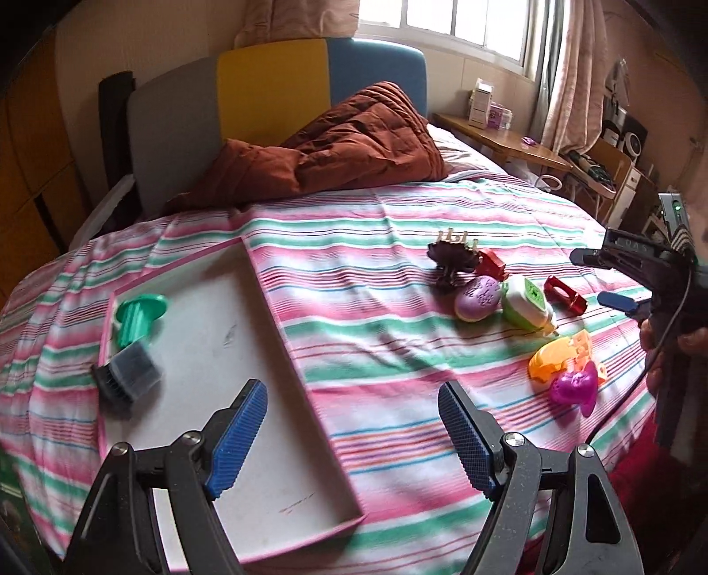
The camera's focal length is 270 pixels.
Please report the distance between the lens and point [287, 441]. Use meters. 0.18 m.
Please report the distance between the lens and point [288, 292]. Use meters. 0.27 m.
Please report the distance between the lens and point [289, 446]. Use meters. 0.18 m.
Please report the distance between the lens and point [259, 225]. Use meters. 0.34 m.
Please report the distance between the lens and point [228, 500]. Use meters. 0.15 m.
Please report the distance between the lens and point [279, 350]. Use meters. 0.23 m.
